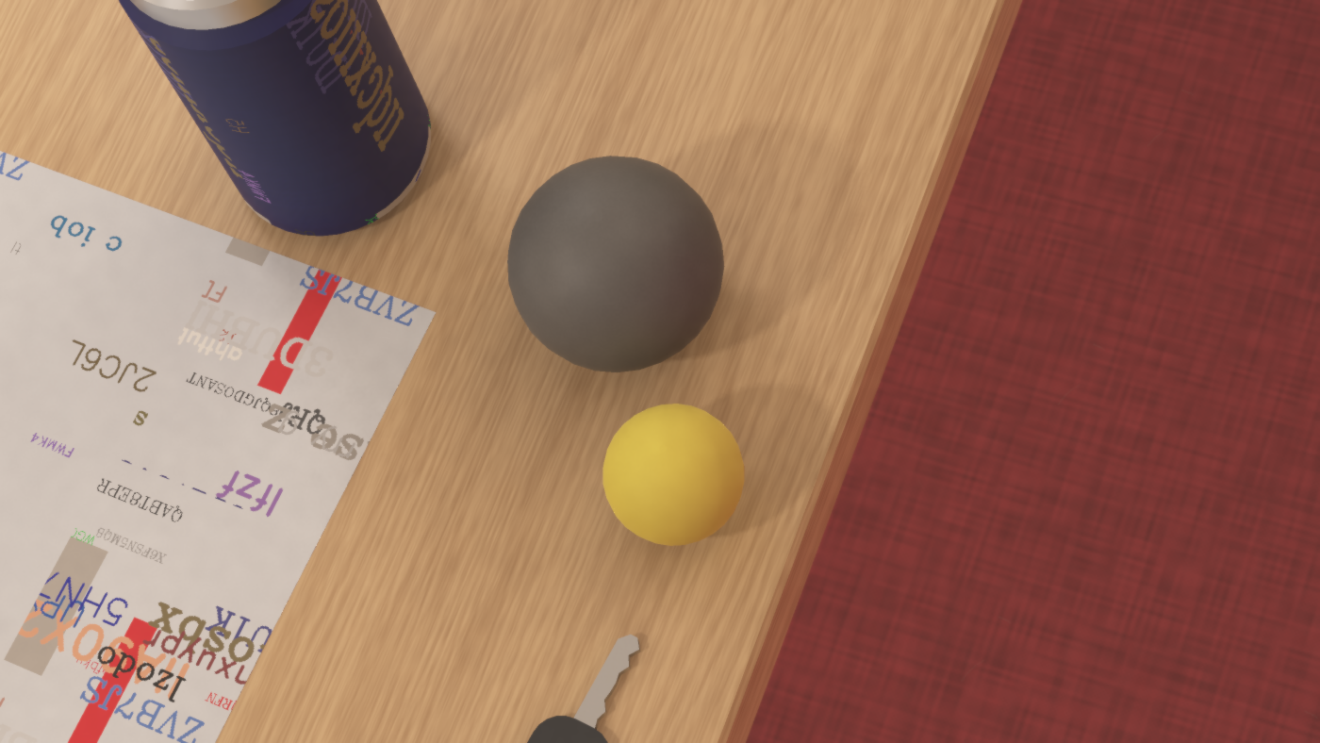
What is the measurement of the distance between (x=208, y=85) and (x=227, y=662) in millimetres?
179

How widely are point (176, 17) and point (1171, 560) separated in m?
1.124

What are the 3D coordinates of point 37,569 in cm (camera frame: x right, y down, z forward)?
(-19.7, 6.3, 90.3)

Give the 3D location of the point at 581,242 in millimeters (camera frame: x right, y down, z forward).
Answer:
(-23, -38, 845)

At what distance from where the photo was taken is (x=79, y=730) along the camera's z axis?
0.879m

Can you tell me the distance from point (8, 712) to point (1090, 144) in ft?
3.892

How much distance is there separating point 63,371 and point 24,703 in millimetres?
113

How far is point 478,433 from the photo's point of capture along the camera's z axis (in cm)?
89.8

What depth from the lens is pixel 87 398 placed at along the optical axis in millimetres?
924

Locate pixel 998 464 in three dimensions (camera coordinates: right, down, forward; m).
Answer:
(0.220, 0.060, 1.851)

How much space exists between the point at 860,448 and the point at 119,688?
1033mm

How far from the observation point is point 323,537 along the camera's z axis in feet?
2.927

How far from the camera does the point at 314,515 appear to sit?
35.26 inches

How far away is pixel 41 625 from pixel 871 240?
0.288 meters

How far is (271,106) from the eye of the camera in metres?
0.848

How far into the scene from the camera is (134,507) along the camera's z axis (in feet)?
2.972

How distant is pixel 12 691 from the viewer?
88.7cm

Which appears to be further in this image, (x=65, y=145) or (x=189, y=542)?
(x=65, y=145)

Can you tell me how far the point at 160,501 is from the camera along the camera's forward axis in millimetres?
906
